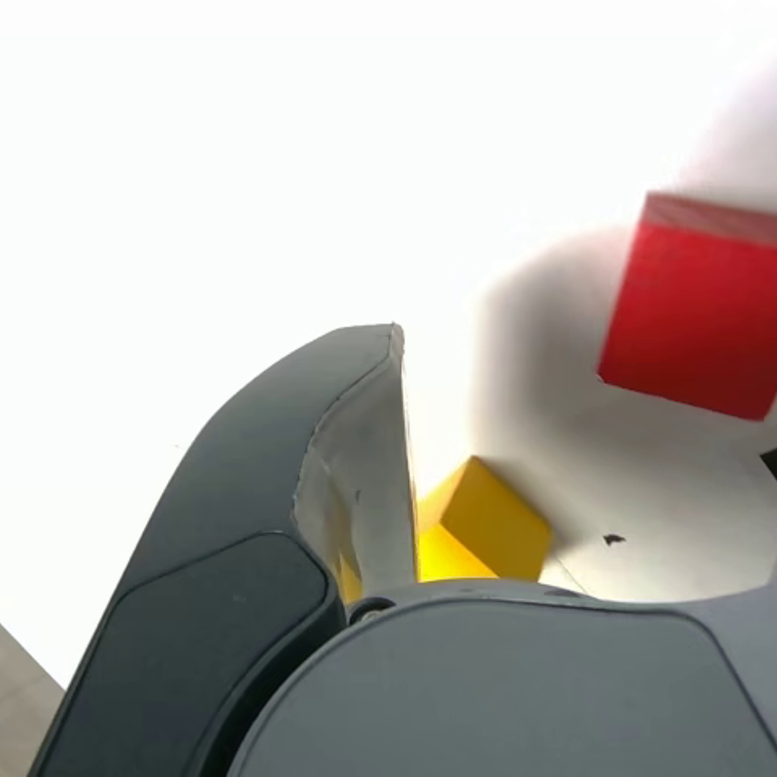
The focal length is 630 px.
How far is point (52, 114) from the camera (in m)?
0.231
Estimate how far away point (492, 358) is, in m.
0.209
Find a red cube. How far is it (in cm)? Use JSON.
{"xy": [722, 287], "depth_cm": 13.8}
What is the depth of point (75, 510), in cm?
33.9
